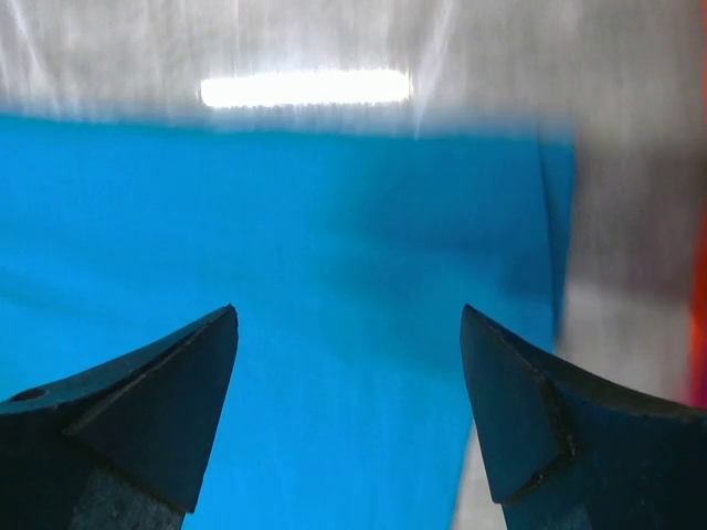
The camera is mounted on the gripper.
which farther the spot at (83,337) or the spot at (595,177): the spot at (83,337)
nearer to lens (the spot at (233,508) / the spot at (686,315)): the spot at (686,315)
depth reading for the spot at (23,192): 23.5 centimetres
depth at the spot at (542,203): 15.6 centimetres
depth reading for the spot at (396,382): 21.0 centimetres
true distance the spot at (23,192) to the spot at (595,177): 28.0 centimetres
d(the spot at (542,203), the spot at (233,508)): 28.2 centimetres
